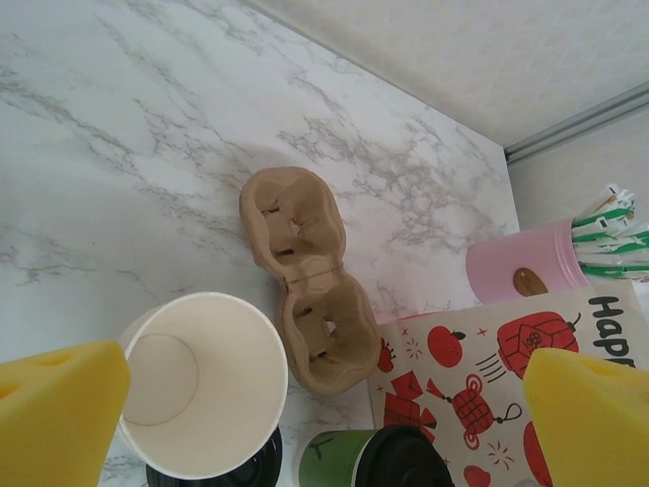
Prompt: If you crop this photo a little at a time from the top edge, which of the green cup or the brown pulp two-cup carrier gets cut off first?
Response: the brown pulp two-cup carrier

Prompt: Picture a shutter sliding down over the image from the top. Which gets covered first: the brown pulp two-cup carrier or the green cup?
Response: the brown pulp two-cup carrier

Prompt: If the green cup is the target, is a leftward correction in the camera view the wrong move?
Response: yes

